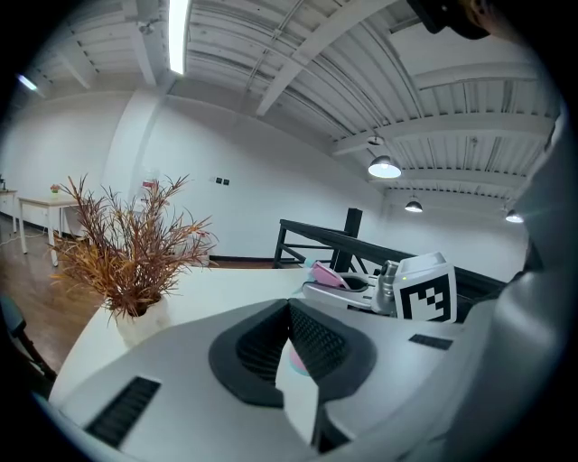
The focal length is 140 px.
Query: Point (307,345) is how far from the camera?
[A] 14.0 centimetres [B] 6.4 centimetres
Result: [B] 6.4 centimetres
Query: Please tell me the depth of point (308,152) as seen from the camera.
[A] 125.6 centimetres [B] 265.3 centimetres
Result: [B] 265.3 centimetres
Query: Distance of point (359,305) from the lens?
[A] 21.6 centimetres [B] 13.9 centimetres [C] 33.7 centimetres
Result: [B] 13.9 centimetres
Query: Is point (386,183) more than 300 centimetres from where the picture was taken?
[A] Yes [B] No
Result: [A] Yes
